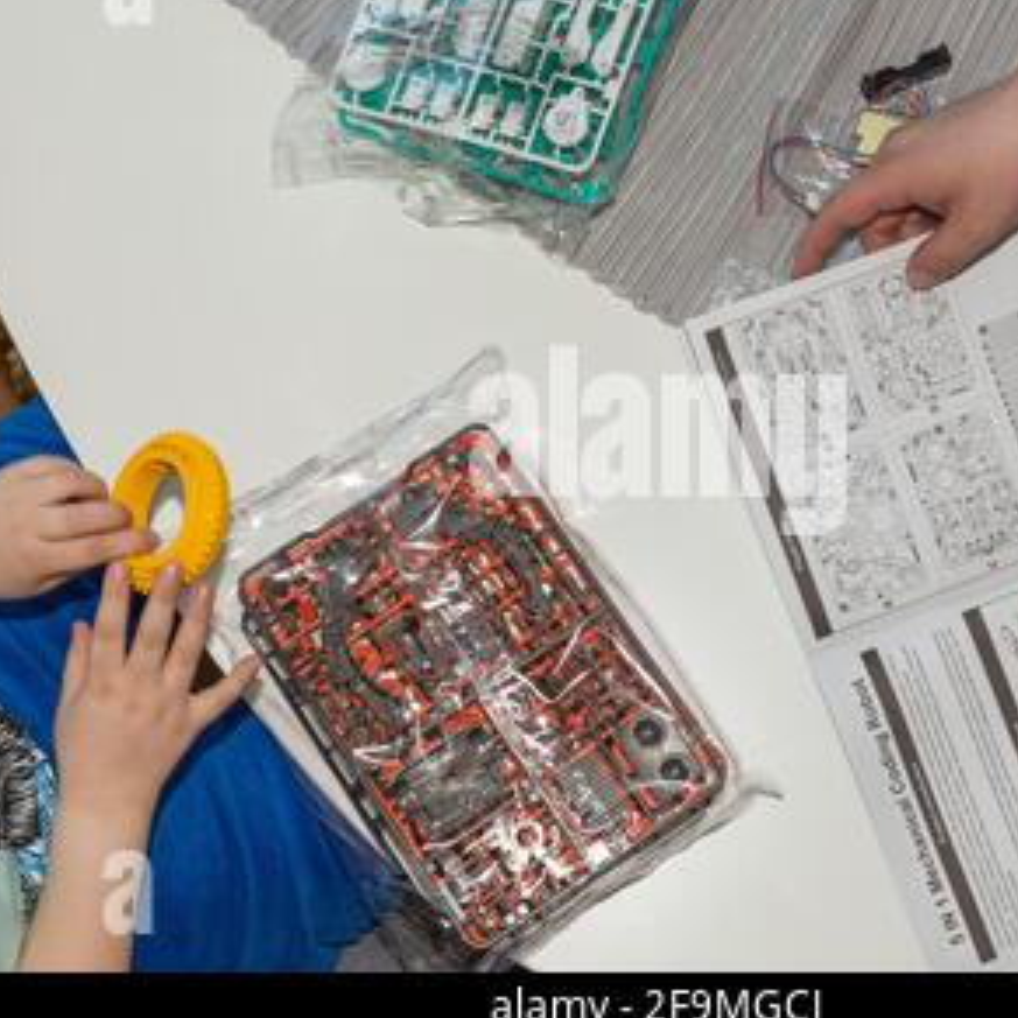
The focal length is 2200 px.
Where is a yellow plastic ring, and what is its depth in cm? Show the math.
Position in the image: (194, 505)
Opposite edges: (176, 435), (190, 582)
Size in pixels = √((190 - 176)² + (582 - 435)²) = 148 px
True size ≈ 8.1 cm
Depth = focal length × true size / size in pixels = 2200 × 8.1 / 148 = 120.4 cm
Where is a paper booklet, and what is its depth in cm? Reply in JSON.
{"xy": [998, 522], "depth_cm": 120.0}
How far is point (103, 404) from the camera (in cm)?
123.8
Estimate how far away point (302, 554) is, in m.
1.187
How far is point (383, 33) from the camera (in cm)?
122.6
